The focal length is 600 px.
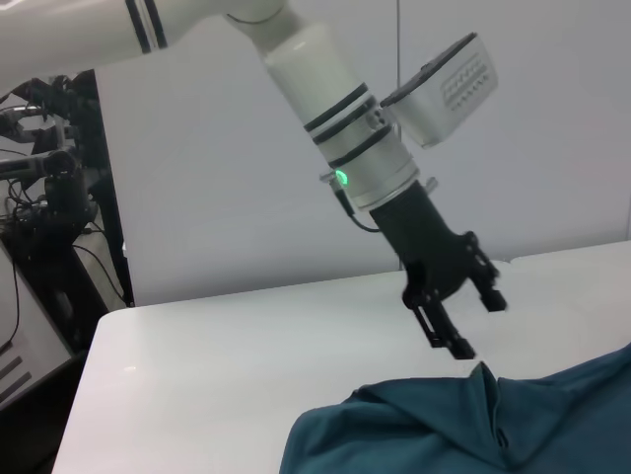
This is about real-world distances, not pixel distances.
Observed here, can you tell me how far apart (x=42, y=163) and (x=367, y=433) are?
979 mm

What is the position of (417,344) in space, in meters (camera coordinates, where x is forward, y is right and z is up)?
(0.661, 0.106, -0.116)

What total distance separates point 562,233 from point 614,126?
0.539ft

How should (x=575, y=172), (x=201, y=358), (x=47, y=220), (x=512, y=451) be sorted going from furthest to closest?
(x=47, y=220), (x=575, y=172), (x=201, y=358), (x=512, y=451)

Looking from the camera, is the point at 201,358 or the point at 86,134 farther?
the point at 86,134

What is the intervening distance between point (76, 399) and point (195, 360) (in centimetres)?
12.4

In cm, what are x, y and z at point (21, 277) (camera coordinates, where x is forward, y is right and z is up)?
(138.8, -69.2, -9.0)

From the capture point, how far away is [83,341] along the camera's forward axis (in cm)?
150.9

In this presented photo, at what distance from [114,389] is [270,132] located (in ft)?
1.17

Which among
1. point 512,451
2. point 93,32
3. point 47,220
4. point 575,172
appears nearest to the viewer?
point 93,32

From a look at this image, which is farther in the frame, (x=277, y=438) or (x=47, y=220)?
(x=47, y=220)

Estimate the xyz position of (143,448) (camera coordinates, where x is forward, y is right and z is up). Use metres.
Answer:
(0.528, -0.156, -0.184)

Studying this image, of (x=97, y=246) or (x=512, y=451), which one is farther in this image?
(x=97, y=246)

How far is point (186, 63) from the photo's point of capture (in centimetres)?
71.7

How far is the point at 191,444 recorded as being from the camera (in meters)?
0.53

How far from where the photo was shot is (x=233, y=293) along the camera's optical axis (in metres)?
0.84

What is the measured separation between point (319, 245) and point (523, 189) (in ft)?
0.98

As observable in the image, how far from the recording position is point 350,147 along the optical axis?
440 mm

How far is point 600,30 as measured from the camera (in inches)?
30.67

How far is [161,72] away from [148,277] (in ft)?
0.90

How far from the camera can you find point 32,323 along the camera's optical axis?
4.688 feet

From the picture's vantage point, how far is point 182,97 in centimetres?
73.1

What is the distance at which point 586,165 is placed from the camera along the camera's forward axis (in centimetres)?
85.1
